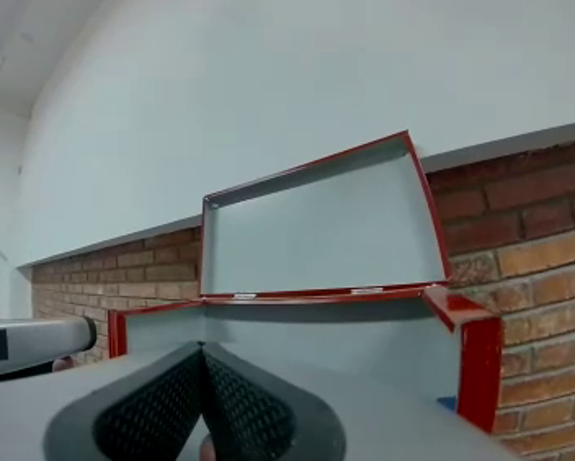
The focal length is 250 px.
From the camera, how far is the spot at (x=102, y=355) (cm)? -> 82.7
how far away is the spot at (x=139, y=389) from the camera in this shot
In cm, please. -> 6.3
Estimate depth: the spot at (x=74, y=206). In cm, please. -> 75.0
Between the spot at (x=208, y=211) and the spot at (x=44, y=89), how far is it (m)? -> 2.389
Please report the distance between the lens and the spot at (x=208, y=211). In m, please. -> 0.447
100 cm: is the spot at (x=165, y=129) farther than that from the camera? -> No
